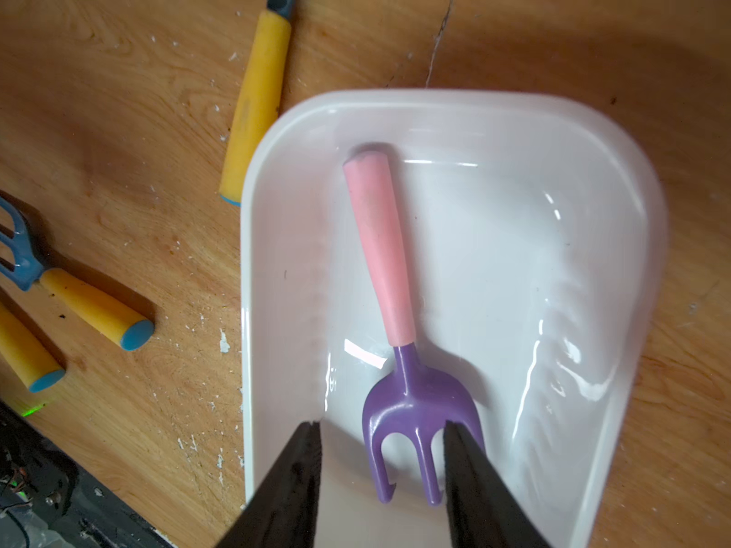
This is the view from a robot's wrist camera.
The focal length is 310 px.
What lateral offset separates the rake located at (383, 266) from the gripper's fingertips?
0.5 cm left.
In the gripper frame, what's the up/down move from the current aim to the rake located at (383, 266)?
1.4 cm up.
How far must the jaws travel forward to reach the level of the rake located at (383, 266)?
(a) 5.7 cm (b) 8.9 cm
b
